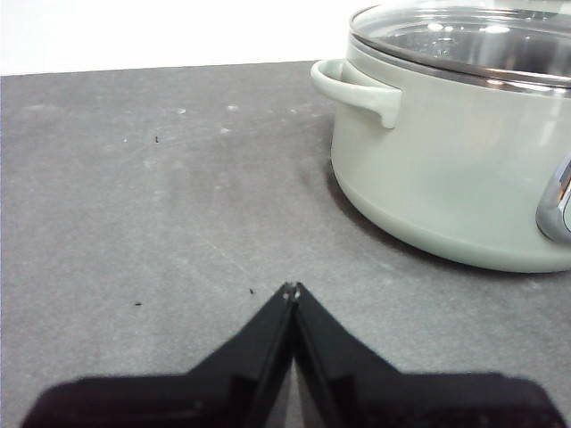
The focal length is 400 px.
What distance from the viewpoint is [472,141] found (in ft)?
0.731

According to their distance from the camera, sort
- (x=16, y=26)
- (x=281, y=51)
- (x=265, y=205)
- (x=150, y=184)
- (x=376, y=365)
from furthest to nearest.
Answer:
(x=281, y=51) > (x=16, y=26) > (x=150, y=184) > (x=265, y=205) > (x=376, y=365)

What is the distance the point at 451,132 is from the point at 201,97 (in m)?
0.424

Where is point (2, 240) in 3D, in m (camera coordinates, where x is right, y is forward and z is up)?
(-0.219, 0.307, -0.019)

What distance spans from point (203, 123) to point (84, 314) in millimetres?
301

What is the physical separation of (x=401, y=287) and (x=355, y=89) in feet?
0.439

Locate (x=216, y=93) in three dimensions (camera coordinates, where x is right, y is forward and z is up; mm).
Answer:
(-109, 586, 176)

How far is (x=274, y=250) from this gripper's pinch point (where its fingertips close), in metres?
0.172

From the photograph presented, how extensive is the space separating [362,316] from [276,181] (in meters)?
0.174

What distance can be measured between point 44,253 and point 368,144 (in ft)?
0.801

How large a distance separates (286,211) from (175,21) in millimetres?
478

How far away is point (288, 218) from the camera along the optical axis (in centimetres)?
33.7

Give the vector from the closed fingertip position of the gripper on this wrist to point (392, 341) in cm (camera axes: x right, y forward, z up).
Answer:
(5.9, 10.7, -4.8)

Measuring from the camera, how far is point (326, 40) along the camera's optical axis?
742 mm

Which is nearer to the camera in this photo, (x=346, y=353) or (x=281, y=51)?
(x=346, y=353)

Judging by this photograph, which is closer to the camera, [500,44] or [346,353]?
[346,353]

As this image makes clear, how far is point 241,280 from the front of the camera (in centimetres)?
27.8

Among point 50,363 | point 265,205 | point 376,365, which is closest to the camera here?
point 376,365

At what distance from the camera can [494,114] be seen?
0.696 ft

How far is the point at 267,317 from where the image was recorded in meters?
0.104

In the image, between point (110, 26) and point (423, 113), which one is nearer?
point (423, 113)

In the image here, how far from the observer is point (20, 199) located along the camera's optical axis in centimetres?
35.2

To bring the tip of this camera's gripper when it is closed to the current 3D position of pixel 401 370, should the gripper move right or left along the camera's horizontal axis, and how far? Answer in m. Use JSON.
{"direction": "right", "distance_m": 0.061}

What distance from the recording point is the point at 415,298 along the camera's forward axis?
0.268 metres

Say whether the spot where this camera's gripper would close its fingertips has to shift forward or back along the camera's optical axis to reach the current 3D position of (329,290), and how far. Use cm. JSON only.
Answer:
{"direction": "forward", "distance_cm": 13.9}

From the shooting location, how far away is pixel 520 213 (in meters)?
0.234

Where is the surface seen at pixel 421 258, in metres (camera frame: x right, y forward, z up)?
(0.096, 0.300, -0.032)
